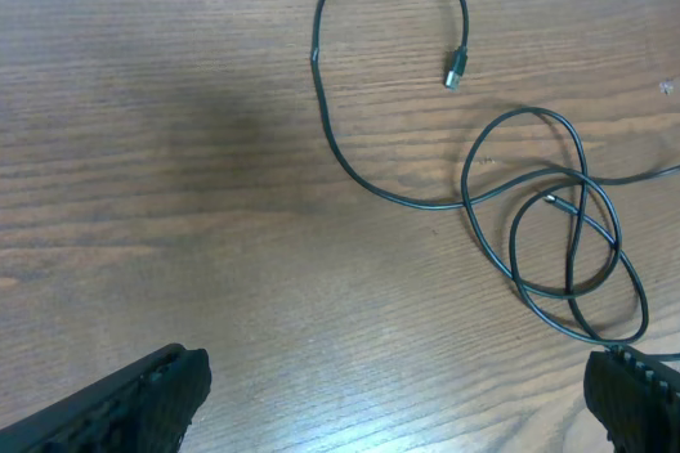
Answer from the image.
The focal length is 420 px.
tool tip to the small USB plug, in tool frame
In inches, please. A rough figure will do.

right 2, up 2, forward 12

